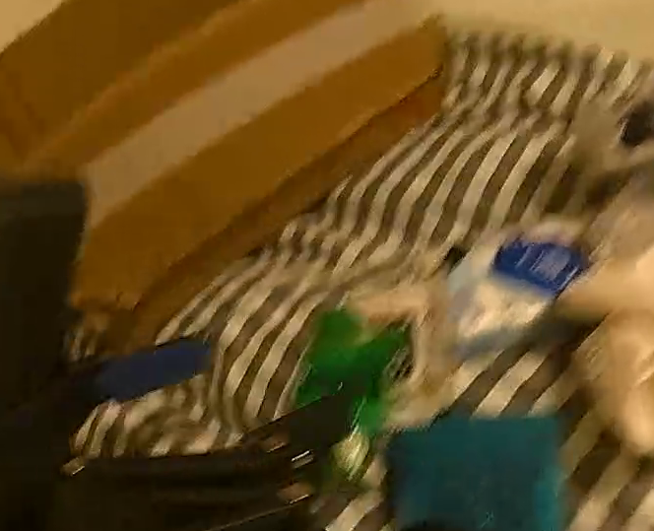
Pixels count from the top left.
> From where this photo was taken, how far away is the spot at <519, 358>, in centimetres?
23.6 cm
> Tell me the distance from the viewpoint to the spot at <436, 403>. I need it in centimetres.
23.2 cm
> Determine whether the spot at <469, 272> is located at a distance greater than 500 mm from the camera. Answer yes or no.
No
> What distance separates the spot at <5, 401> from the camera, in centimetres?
11.9 cm
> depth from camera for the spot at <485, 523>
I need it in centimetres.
20.5 cm
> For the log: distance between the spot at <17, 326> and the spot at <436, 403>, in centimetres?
16.5 cm
